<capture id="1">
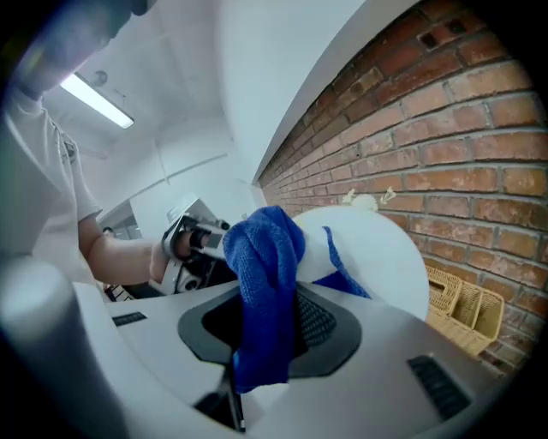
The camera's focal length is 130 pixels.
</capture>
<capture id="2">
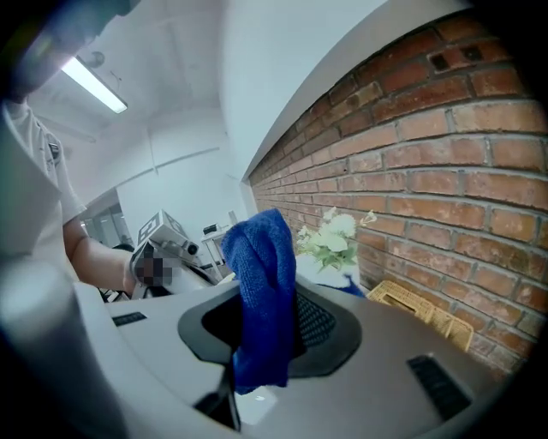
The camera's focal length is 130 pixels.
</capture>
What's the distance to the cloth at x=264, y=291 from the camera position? In this image, the depth of the cloth at x=264, y=291 is roughly 0.08 m.
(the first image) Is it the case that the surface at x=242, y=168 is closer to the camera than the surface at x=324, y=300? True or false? False
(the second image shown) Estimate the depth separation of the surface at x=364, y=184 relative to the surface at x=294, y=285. Depth-wise, the surface at x=364, y=184 exceeds the surface at x=294, y=285 by 0.25 m.
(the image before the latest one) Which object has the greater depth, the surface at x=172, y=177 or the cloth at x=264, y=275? When the surface at x=172, y=177 and the cloth at x=264, y=275 are compared by camera distance, the farther is the surface at x=172, y=177.
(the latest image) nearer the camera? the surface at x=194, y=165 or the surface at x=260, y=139 Between the surface at x=194, y=165 and the surface at x=260, y=139, the one more in the foreground is the surface at x=260, y=139.
